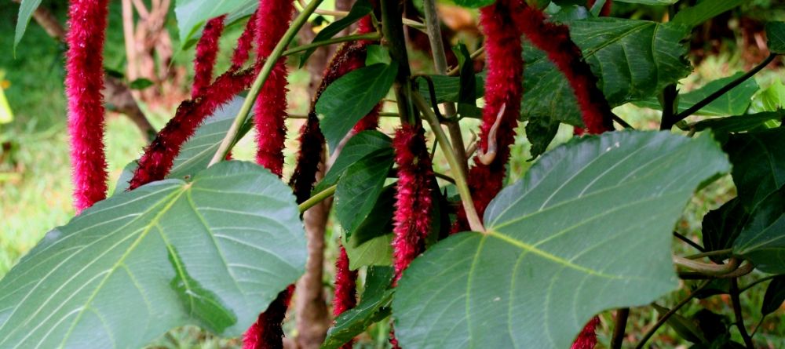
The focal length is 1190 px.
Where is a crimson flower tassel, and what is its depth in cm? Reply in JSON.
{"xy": [411, 196], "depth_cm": 65.0}
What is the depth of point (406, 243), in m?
0.641
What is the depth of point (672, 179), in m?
0.568
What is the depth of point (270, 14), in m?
0.710
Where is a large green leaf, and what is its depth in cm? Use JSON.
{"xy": [611, 63], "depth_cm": 83.7}
